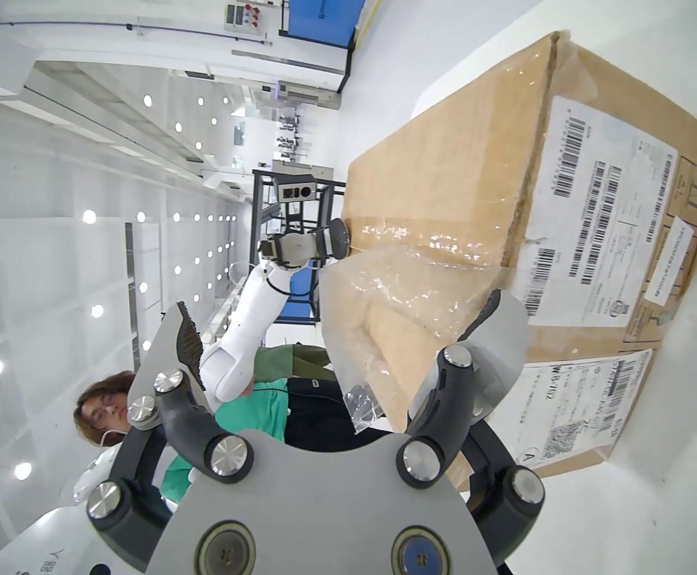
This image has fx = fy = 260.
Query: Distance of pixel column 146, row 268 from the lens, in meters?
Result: About 4.347 meters.
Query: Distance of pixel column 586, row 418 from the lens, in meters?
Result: About 0.152 meters.
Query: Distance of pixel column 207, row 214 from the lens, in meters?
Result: About 5.856 meters.
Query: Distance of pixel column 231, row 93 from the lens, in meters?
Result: About 4.905 meters.
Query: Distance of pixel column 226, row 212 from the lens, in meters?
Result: About 6.175 meters.
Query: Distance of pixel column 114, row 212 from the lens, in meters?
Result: About 3.736 meters.
